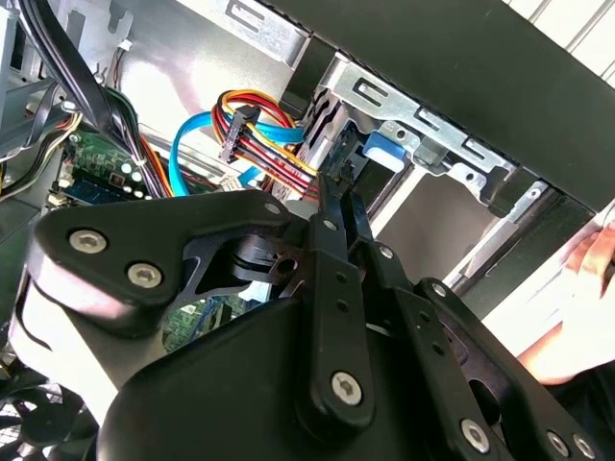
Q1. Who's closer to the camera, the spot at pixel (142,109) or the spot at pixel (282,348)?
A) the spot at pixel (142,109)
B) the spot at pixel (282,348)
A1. B

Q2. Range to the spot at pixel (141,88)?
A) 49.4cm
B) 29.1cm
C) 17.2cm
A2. B

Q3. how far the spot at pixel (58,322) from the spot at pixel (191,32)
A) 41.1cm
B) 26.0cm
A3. B

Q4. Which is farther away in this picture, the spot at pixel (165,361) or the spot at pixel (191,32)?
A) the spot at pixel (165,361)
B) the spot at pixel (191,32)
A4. B

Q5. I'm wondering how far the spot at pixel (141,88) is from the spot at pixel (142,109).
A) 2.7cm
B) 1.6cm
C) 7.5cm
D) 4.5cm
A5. B

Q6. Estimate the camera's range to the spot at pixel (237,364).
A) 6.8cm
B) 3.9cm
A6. A

